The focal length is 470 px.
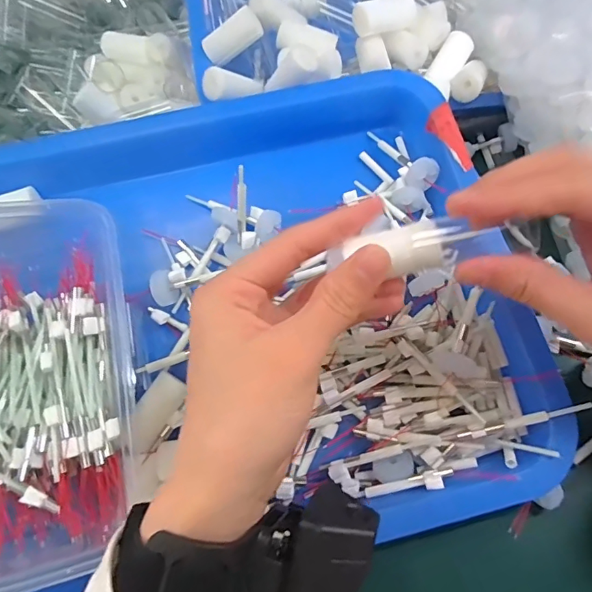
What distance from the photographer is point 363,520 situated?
0.188 m

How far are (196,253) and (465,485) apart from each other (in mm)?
200

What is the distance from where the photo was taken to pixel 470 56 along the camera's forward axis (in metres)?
0.334

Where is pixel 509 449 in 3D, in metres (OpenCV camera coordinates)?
(0.109, 0.078, 0.234)

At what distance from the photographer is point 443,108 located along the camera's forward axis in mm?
288

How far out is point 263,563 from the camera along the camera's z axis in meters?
0.181

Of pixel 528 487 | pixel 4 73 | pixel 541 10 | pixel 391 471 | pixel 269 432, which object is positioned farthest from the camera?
pixel 4 73

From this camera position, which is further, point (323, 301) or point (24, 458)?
point (24, 458)

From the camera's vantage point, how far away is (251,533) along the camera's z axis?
0.604 ft

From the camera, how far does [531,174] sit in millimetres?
170

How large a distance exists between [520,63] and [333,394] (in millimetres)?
242

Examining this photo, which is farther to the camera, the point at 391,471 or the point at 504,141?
the point at 504,141

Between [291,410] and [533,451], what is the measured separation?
13.4cm

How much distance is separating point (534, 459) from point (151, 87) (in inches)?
13.42

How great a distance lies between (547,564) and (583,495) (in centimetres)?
4.0

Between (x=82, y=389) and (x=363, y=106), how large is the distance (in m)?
0.238

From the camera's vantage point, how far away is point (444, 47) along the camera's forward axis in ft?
1.059

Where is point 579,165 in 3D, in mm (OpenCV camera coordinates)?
(104, -48, 165)

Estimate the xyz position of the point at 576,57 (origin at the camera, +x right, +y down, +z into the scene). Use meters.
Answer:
(0.169, -0.143, 0.270)

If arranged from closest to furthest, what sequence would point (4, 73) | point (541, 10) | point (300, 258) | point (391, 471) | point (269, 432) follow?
point (269, 432) < point (300, 258) < point (391, 471) < point (541, 10) < point (4, 73)

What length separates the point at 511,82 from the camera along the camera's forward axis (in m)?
0.300

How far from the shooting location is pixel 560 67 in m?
0.274
